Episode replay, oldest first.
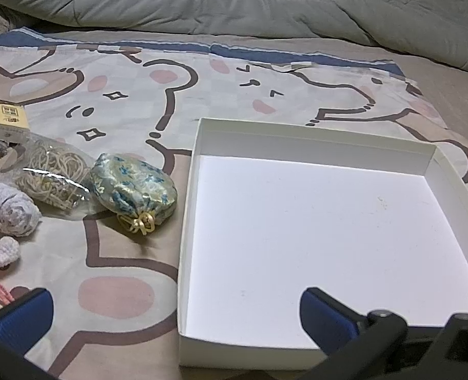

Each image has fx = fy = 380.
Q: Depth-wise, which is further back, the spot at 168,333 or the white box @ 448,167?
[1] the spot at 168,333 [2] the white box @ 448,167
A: 2
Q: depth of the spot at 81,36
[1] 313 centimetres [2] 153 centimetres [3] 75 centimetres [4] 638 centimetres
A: 3
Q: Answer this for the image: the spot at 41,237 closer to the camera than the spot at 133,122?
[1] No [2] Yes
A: 2
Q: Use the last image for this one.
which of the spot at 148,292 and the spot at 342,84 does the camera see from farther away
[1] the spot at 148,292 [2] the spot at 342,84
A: 2
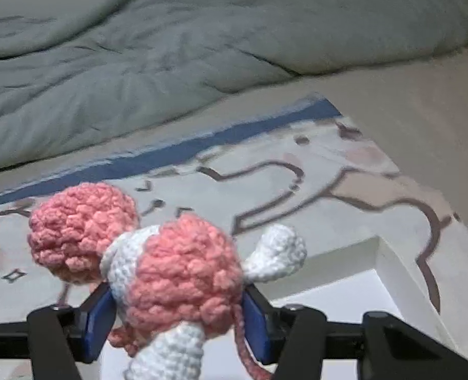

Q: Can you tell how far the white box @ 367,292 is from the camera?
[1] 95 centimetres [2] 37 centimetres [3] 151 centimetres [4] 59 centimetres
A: 2
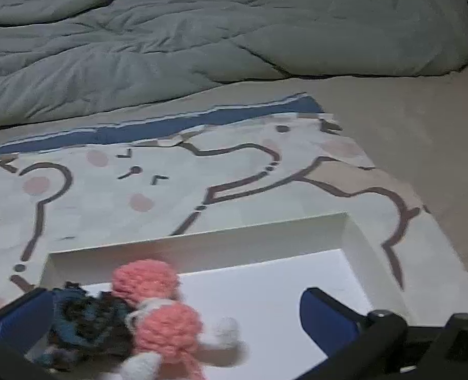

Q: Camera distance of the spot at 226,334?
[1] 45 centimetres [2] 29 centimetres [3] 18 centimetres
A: 2
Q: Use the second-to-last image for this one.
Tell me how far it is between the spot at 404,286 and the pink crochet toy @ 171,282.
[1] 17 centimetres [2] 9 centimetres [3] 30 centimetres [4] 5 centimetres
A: 3
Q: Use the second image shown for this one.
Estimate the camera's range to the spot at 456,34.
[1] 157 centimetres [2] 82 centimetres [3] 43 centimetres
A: 2
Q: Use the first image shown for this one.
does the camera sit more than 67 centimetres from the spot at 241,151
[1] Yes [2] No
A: 2
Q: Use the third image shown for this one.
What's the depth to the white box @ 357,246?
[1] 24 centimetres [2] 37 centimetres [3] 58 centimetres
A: 2
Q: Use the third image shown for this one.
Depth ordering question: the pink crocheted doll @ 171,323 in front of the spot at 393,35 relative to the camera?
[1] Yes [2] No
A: 1
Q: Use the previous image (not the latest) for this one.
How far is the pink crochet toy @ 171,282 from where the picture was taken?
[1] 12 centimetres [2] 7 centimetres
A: 1
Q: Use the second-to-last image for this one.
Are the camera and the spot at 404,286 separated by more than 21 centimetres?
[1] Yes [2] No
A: 1
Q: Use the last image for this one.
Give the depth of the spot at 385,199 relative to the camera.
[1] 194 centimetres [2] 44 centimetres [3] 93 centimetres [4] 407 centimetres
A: 2
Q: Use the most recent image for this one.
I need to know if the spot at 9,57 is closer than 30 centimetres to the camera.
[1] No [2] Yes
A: 1
